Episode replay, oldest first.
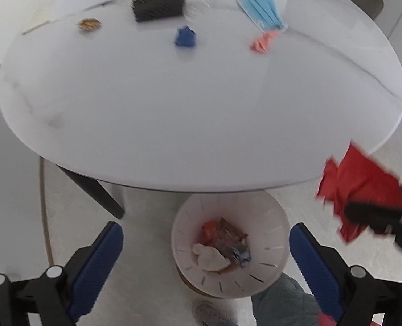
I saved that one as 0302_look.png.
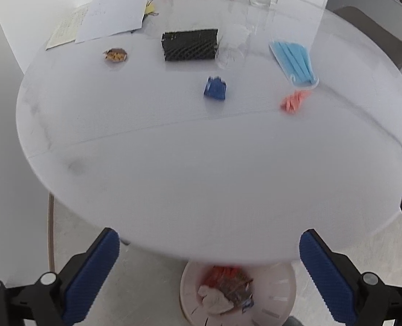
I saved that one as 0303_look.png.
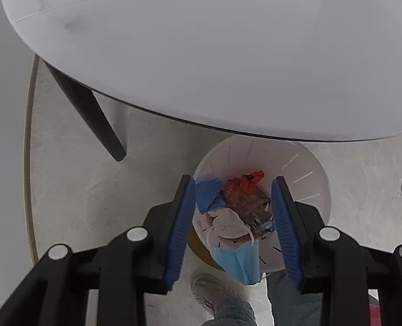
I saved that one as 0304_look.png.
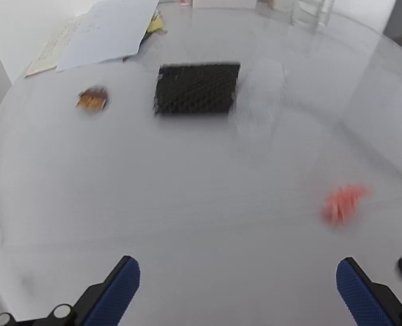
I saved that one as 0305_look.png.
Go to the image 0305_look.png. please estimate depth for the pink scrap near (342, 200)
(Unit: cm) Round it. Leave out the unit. 23
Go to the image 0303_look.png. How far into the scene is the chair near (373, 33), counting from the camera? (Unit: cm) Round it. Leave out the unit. 64
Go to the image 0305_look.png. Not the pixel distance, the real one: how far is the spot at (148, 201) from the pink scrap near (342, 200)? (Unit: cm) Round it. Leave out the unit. 21
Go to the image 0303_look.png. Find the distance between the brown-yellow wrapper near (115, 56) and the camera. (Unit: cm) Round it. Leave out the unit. 42
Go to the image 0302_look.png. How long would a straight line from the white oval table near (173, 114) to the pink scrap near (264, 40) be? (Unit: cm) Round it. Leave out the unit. 22
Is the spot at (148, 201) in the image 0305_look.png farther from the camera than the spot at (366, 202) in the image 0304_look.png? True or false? false
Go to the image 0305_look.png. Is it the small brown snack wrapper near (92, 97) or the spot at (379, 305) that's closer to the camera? spot at (379, 305)
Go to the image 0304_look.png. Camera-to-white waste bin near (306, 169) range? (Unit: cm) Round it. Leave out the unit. 50
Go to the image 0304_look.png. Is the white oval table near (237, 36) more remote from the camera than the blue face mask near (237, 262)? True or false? false
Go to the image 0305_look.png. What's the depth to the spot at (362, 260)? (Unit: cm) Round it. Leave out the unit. 21
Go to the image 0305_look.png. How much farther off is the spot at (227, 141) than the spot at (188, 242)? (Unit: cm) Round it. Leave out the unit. 8
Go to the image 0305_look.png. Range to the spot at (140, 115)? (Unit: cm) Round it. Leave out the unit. 34
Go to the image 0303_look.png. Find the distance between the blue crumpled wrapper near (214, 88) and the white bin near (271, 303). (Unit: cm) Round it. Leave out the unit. 52
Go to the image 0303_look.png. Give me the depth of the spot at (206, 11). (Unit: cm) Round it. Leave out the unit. 60
